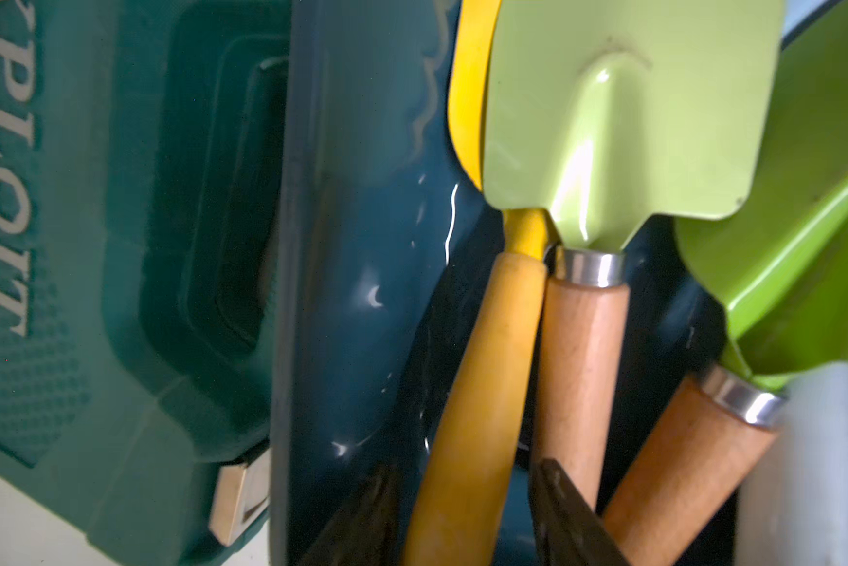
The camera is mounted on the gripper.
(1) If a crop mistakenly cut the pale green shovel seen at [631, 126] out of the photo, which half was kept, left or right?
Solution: left
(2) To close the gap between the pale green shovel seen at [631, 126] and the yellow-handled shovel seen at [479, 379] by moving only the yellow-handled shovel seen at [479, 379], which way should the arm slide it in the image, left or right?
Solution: right
